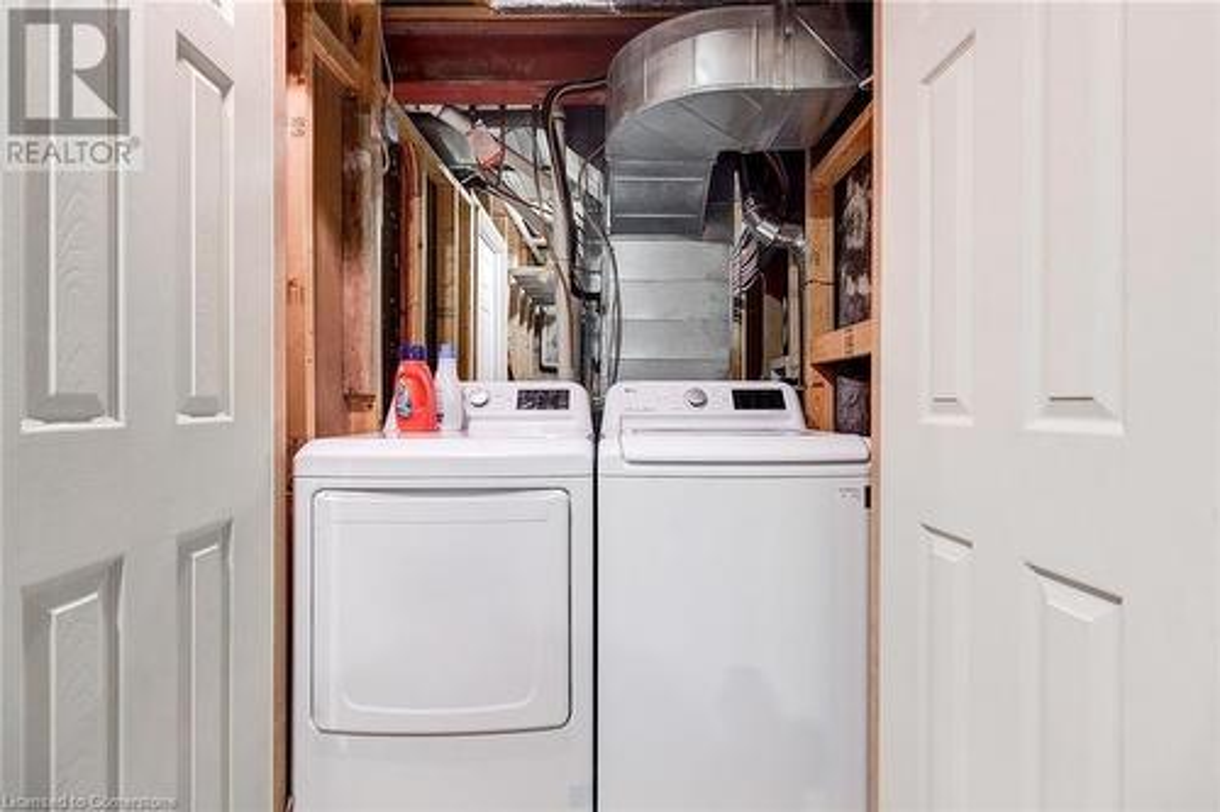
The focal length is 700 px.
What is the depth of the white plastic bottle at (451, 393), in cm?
188.8
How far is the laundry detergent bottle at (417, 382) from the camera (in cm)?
183.7
